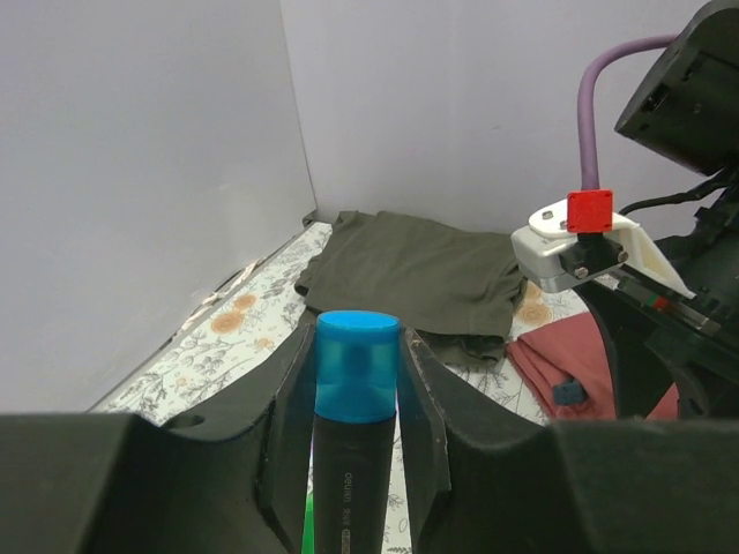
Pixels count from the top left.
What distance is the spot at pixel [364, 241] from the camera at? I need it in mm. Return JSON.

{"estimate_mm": 593}

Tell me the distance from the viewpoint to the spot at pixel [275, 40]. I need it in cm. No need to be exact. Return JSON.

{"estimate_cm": 63}

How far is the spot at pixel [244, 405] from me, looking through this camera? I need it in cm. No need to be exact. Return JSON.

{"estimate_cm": 8}

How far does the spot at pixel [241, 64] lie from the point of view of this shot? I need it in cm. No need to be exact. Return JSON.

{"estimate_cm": 59}

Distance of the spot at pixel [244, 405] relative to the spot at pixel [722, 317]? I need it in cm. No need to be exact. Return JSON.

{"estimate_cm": 22}

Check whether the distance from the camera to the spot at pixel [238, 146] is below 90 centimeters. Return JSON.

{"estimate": true}

